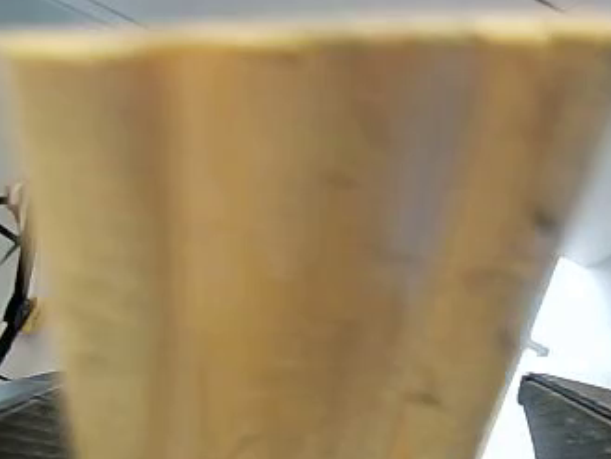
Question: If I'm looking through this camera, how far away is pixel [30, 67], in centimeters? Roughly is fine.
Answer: Looks like 7 cm.

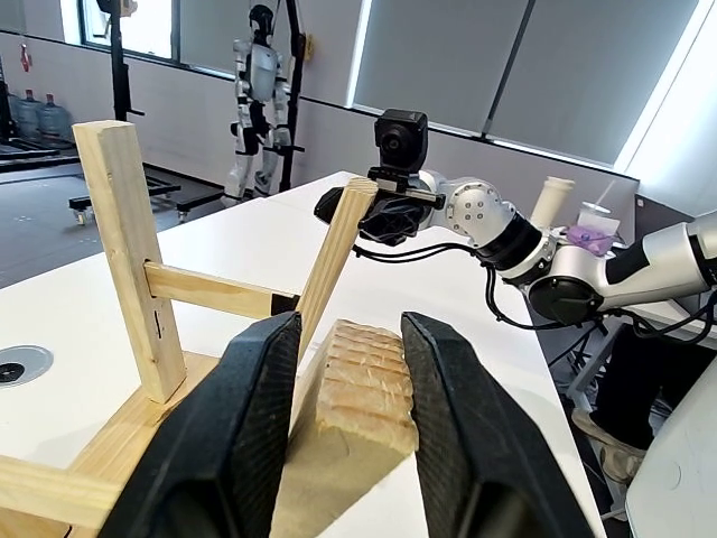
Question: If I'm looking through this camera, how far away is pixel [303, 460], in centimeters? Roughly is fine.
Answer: Looks like 9 cm.

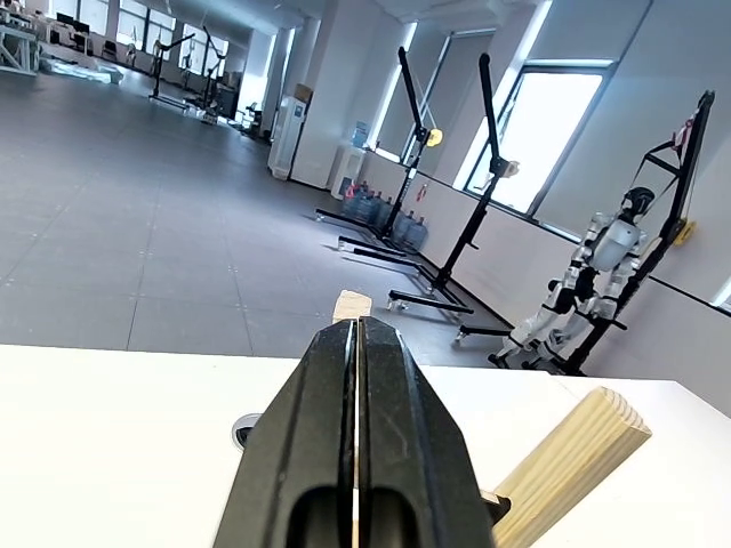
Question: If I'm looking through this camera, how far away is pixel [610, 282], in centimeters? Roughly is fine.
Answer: Looks like 191 cm.

